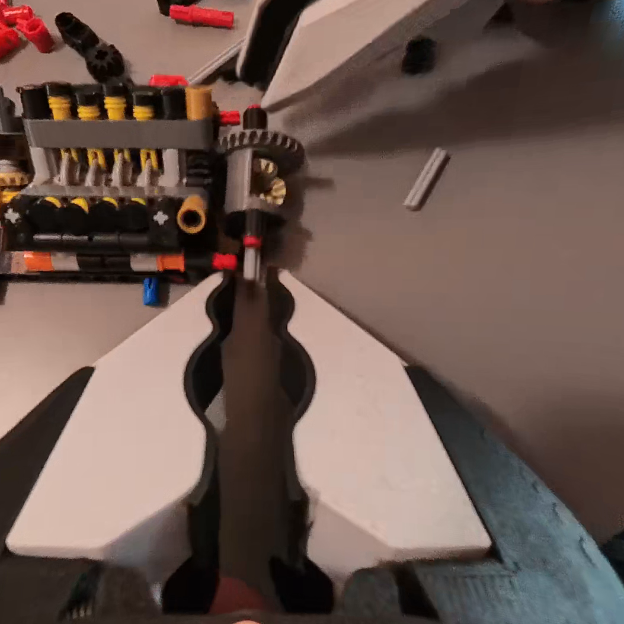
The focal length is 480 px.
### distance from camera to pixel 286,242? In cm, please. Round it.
That's 16cm.

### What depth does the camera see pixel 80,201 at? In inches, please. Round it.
5in or so.

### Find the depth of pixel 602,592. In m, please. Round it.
It's 0.06m away.

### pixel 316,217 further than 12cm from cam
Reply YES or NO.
YES

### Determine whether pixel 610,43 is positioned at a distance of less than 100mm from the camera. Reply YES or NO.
NO

